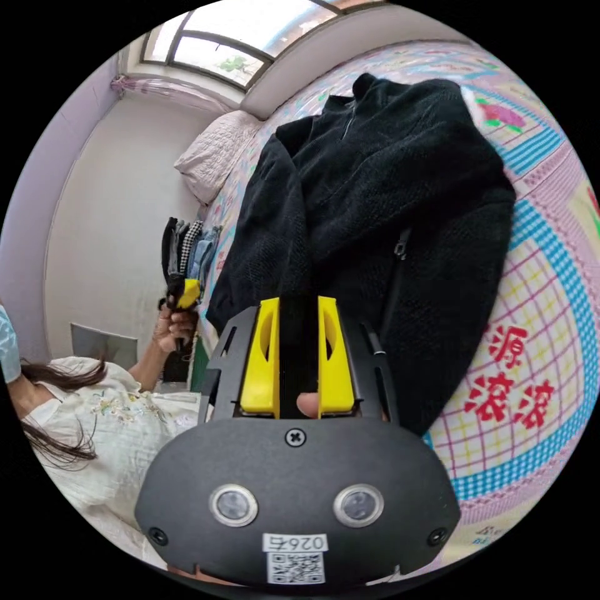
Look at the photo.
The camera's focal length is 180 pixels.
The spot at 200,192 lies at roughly 1655 millimeters from the camera.
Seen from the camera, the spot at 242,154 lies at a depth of 1424 millimeters.
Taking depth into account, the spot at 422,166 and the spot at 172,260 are 1301 millimeters apart.
